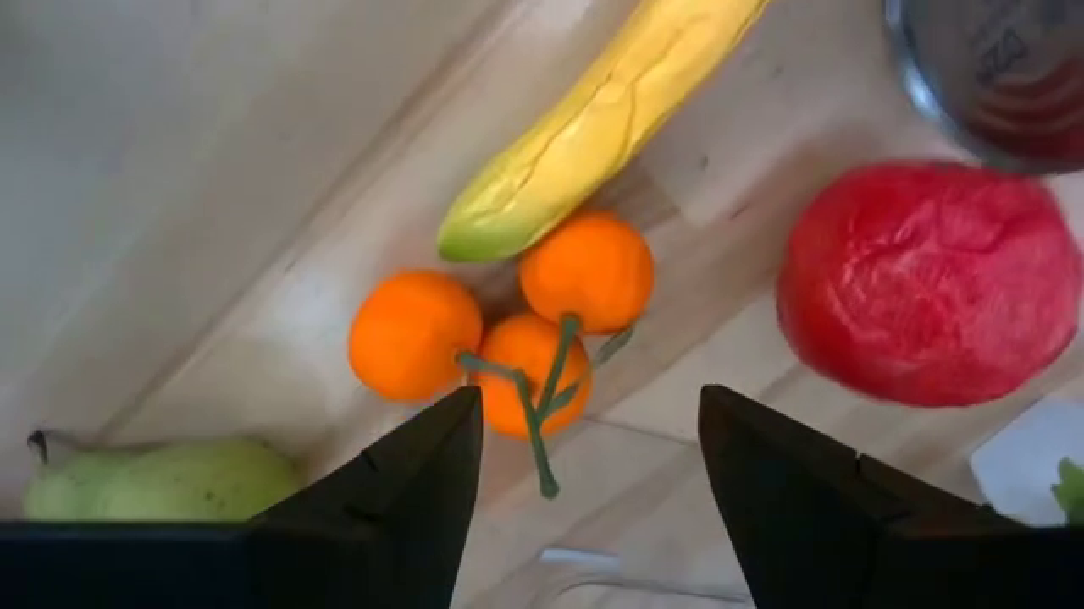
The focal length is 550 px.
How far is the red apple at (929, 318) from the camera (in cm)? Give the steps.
True span ≈ 6.9 cm
Edges: (929, 163), (929, 406)
Span in pixels = 406 − 163 = 243 px
Depth = focal length × true span / span in pixels = 550 × 6.9 / 243 = 15.6 cm
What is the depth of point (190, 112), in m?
0.15
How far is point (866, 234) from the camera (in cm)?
15.1
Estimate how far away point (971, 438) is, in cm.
28.1
